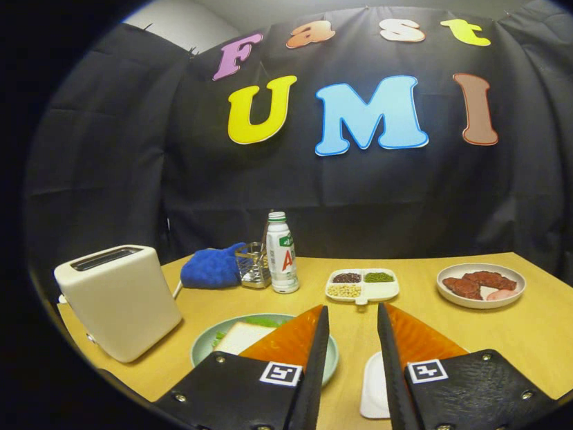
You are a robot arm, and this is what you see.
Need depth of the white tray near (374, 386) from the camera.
16.9 centimeters
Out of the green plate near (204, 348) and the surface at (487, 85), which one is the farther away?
the surface at (487, 85)
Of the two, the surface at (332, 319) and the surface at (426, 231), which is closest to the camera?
the surface at (332, 319)
